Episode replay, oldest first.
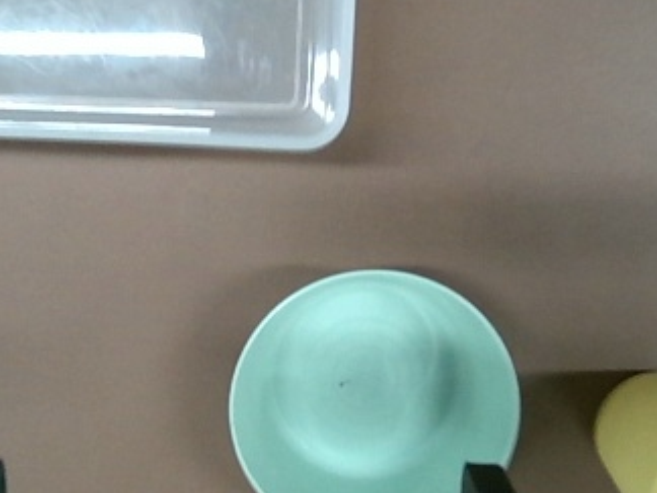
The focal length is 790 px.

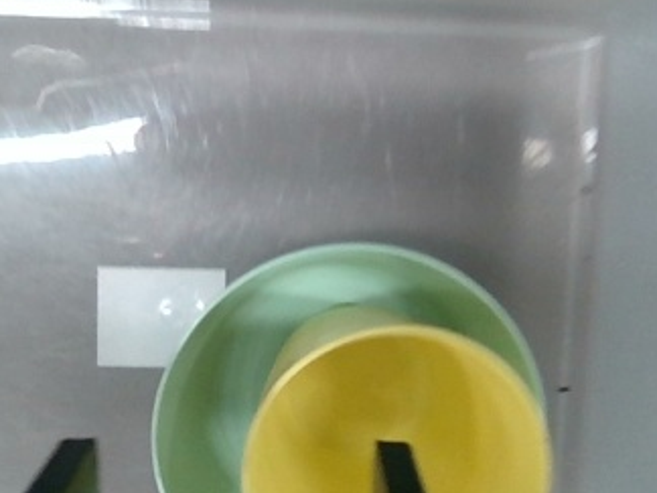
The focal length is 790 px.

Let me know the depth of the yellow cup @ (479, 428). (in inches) ~9.1 inches
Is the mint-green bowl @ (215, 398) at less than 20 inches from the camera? yes
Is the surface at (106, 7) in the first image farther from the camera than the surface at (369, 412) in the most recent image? yes
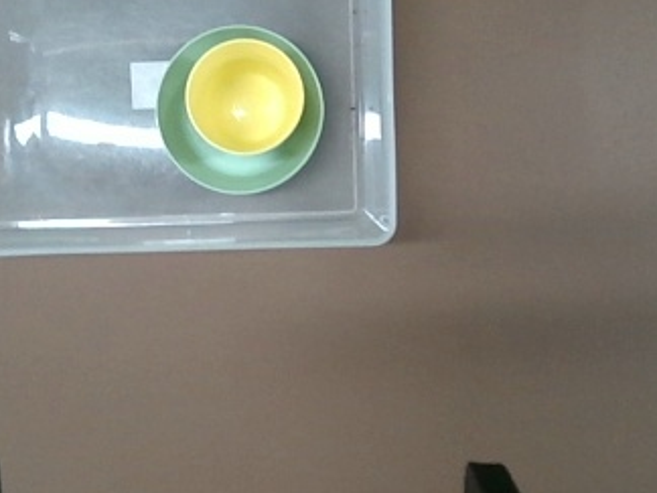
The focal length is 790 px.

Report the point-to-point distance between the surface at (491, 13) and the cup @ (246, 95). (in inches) ~8.0 inches
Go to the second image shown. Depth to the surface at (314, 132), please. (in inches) ~10.9 inches
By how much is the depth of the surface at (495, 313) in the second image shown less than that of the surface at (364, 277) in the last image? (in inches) 14.7 inches
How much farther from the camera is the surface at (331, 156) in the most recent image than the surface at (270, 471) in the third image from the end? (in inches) 10.1 inches
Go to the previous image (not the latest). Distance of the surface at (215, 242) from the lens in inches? ~10.9 inches
